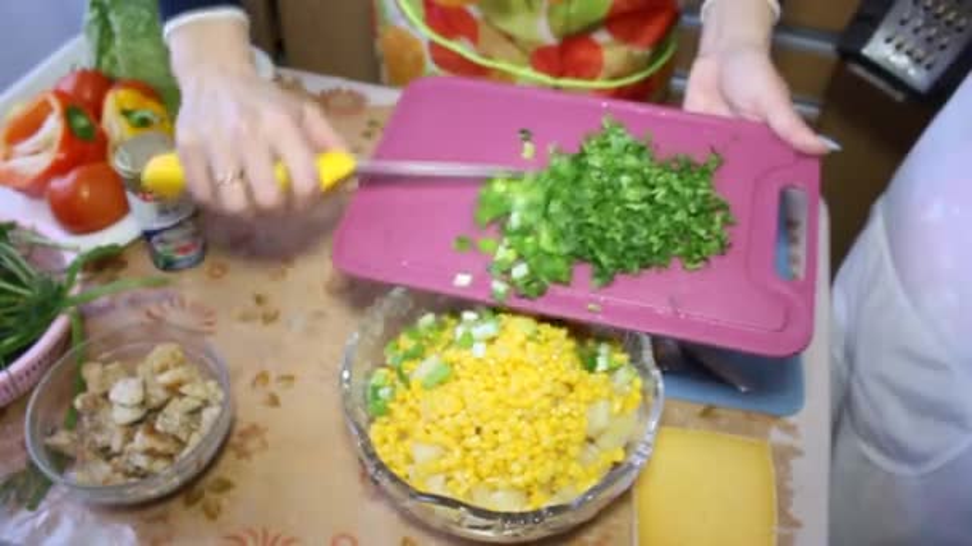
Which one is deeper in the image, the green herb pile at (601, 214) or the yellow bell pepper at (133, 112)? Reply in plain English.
Between the yellow bell pepper at (133, 112) and the green herb pile at (601, 214), the one lying at greater depth is the yellow bell pepper.
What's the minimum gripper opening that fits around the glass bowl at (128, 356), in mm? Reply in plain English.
From the image, the width of the glass bowl at (128, 356) is estimated at 165 mm.
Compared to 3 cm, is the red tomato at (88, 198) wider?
yes
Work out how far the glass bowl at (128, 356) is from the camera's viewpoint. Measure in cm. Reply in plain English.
The distance between the lens and the glass bowl at (128, 356) is 102.2 cm.
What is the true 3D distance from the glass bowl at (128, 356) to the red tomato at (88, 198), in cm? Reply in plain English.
The Euclidean distance from the glass bowl at (128, 356) to the red tomato at (88, 198) measures 16.5 cm.
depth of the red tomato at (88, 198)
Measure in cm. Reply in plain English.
The camera is separated from the red tomato at (88, 198) by 110.2 cm.
